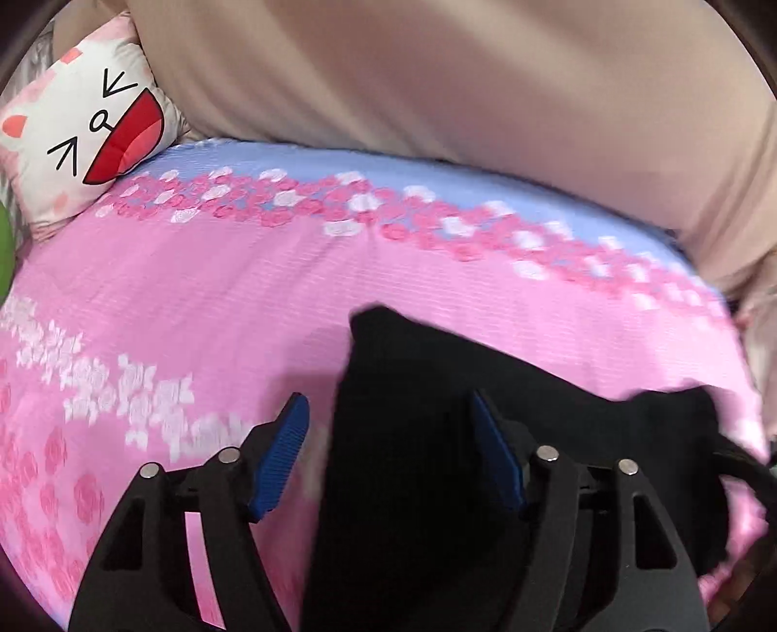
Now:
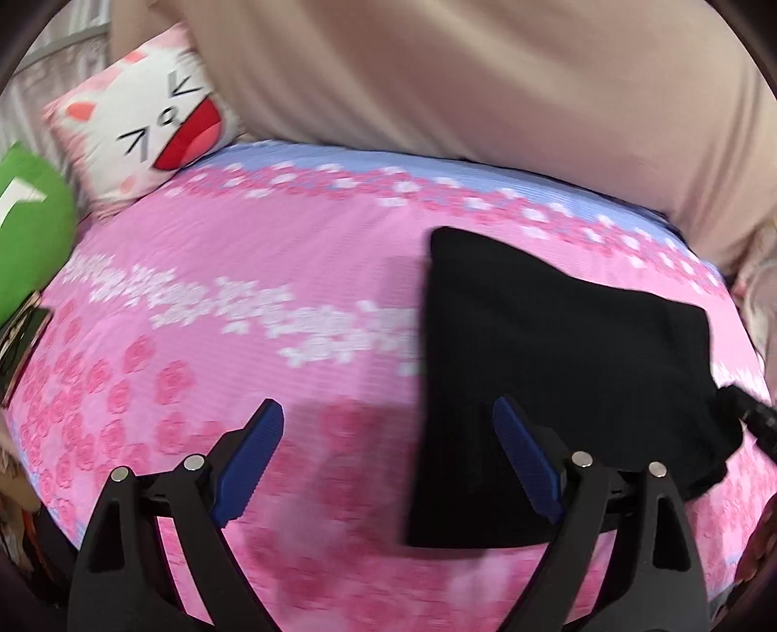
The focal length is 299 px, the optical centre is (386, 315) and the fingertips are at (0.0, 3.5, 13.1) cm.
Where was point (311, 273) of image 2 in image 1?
[217, 358]
